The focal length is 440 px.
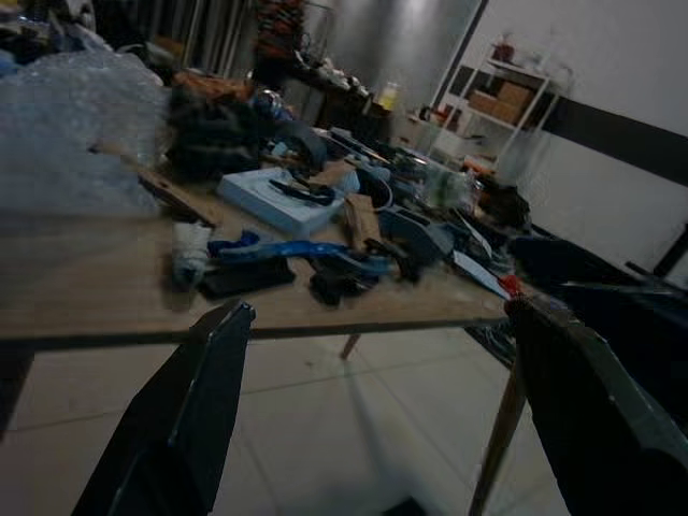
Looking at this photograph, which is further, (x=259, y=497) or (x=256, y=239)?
(x=259, y=497)

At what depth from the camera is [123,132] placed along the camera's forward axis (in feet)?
1.34

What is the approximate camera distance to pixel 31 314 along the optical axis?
0.26m

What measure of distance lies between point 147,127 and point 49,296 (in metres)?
0.22

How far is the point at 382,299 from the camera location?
1.460 ft

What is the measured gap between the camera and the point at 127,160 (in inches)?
15.75

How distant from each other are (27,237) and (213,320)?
0.30 metres

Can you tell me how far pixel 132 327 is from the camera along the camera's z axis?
0.29 metres

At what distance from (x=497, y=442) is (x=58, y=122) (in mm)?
980

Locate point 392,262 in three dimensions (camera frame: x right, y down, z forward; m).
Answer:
(0.046, 0.009, 0.510)

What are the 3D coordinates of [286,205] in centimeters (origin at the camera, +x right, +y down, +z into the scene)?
(-7.8, -5.8, 51.5)

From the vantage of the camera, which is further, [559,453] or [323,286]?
[323,286]

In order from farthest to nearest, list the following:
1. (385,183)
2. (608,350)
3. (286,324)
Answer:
(385,183)
(286,324)
(608,350)

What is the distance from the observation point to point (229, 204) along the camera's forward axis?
504 millimetres

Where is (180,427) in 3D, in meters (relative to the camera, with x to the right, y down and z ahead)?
(-0.027, 0.027, 0.067)

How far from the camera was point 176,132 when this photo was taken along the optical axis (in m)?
0.51

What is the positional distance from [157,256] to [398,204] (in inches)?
19.13

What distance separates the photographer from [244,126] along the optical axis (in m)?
0.58

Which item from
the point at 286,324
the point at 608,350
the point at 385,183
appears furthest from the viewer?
the point at 385,183

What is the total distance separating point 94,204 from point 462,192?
2.038ft

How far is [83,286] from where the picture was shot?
0.30m

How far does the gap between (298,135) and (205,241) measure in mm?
419

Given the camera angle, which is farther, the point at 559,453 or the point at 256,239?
the point at 256,239
